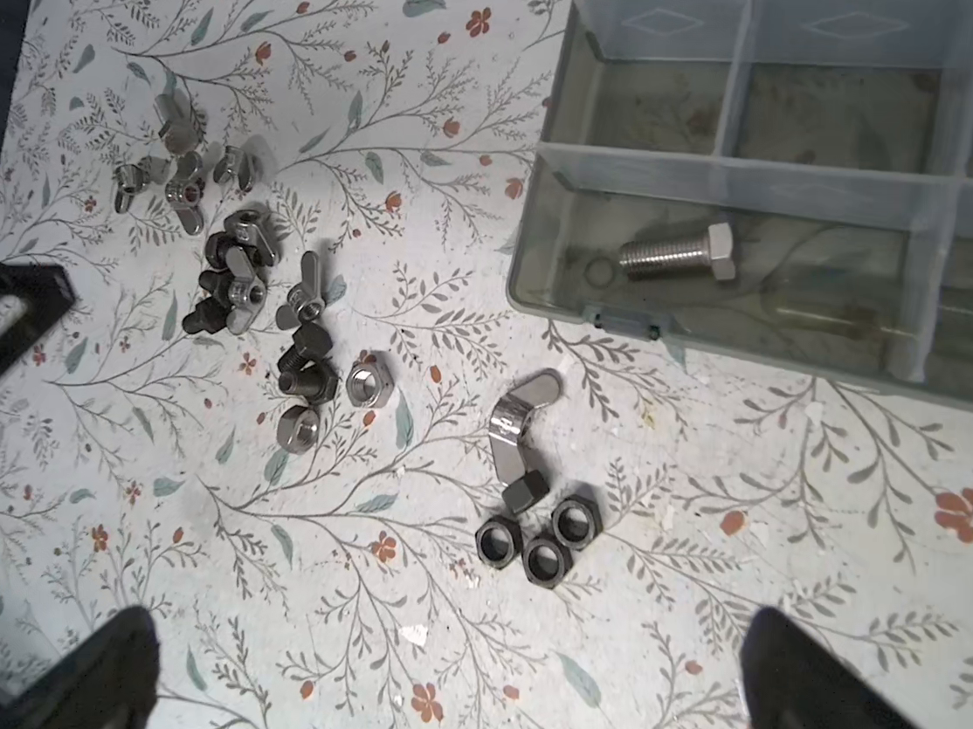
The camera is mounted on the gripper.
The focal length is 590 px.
### Should I advise someone starting from the silver hex nut at (x=369, y=384) to search to the right in the image for the silver wing nut at (x=519, y=410)?
yes

### Wedging a spacer between the silver hex nut at (x=369, y=384) and the silver wing nut at (x=519, y=410), should it be placed just right or left of the silver wing nut at (x=519, y=410) in the image?
left

